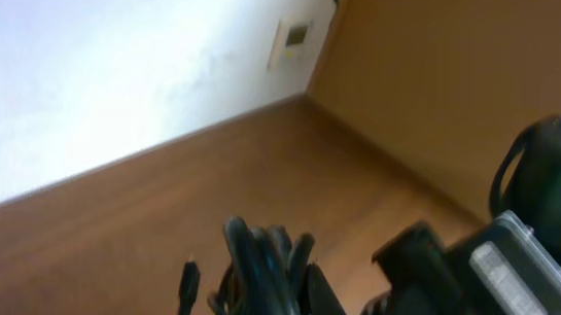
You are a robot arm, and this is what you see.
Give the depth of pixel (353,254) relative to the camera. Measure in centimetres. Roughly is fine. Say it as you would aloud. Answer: sixty-seven centimetres
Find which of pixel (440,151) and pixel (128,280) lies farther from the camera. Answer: pixel (440,151)
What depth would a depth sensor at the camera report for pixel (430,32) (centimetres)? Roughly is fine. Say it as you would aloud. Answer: eighty-two centimetres
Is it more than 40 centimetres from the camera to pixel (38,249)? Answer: yes
